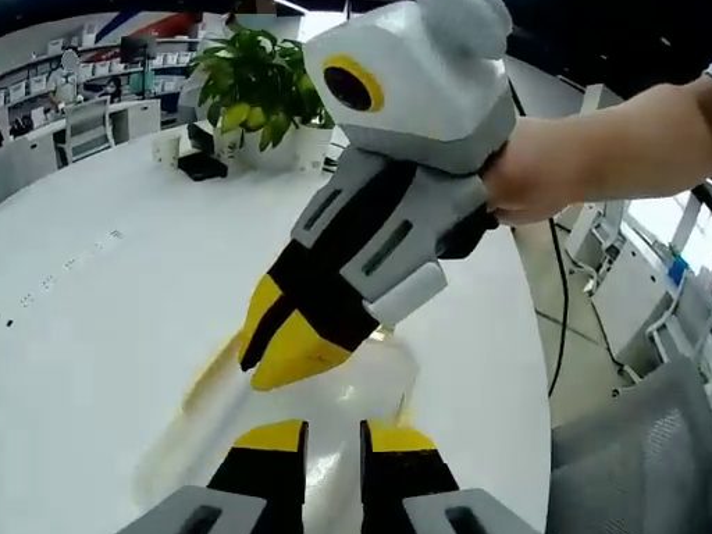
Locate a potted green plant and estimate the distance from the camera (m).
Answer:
[253, 85], 0.438 m

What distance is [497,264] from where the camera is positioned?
1.569ft

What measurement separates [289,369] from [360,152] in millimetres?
112

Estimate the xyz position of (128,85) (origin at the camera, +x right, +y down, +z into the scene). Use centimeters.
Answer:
(-296.6, -254.0, 248.0)

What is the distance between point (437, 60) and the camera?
0.07 metres

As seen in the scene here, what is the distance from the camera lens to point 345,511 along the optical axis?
14.7 centimetres

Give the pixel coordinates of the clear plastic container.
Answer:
(341, 406)

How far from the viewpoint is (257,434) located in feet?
0.27

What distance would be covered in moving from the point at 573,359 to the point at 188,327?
7.087 ft

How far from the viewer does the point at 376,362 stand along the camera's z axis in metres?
0.26

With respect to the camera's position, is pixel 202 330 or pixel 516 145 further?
pixel 202 330

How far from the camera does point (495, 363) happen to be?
289 millimetres

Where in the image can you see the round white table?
(60, 317)

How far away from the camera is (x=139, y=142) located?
704 millimetres

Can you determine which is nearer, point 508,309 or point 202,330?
point 202,330

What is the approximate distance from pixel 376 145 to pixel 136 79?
14.763ft

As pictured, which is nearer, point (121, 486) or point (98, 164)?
point (121, 486)

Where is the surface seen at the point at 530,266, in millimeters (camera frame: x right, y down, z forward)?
(1629, -29, 2397)

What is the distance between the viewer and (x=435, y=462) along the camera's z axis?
69 mm

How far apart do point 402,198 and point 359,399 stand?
17.0 centimetres
